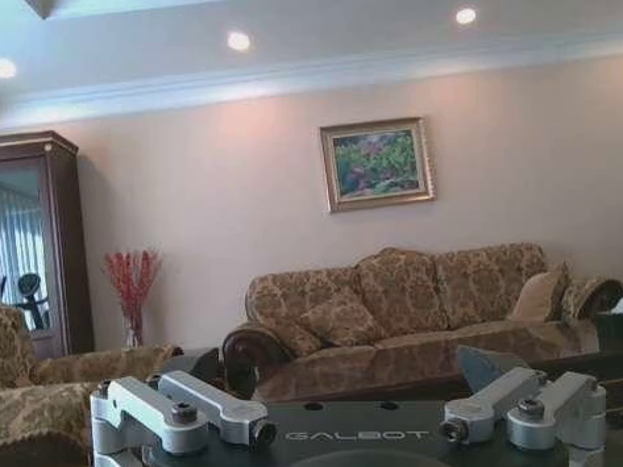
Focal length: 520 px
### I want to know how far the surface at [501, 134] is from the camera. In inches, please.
Somewhere near 158.4 inches.

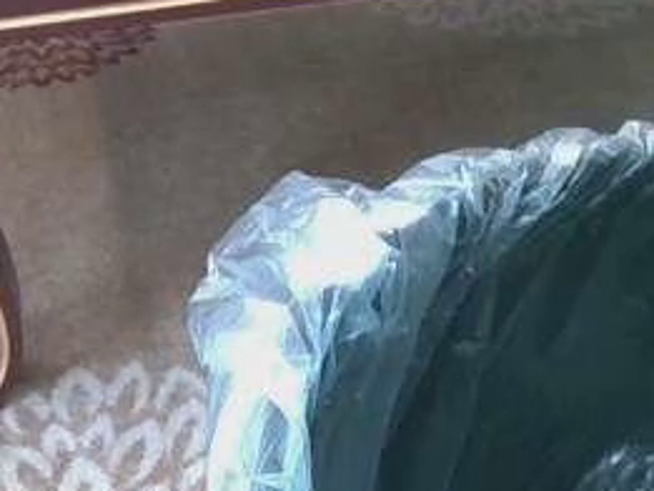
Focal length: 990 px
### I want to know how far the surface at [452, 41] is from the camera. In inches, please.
Somewhere near 49.2 inches.

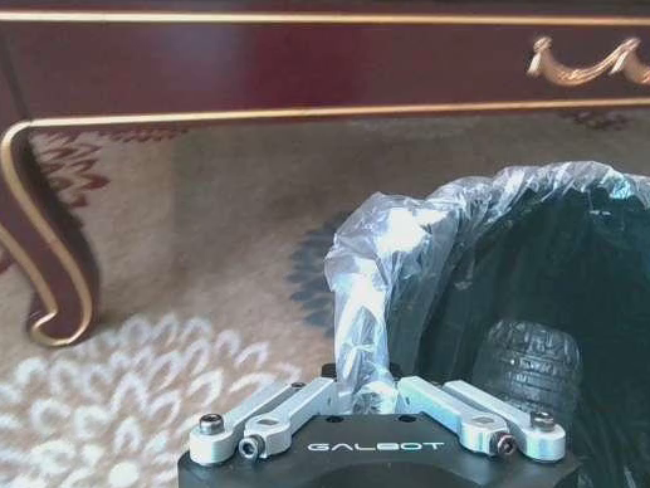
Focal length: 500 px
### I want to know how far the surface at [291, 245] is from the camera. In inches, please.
Somewhere near 33.1 inches.

